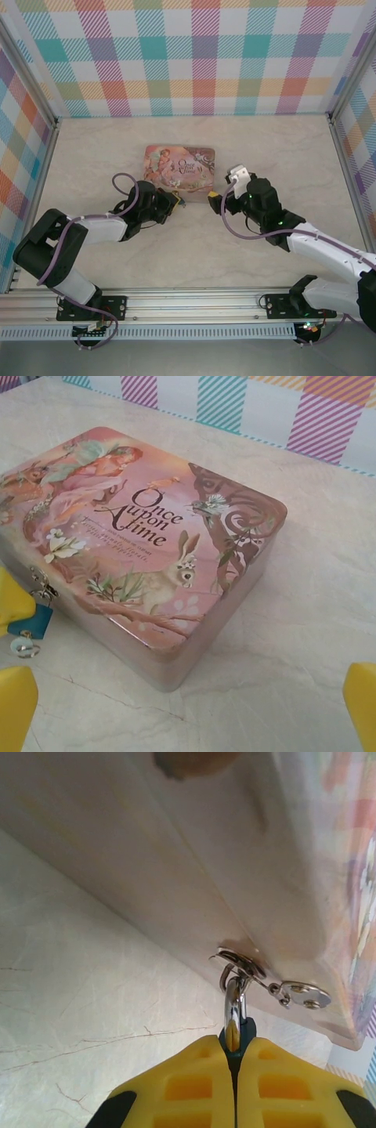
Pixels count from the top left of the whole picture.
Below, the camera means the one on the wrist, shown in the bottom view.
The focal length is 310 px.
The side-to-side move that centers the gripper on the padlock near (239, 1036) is 0.001 m right.
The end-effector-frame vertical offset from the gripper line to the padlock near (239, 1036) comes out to 0.010 m up.
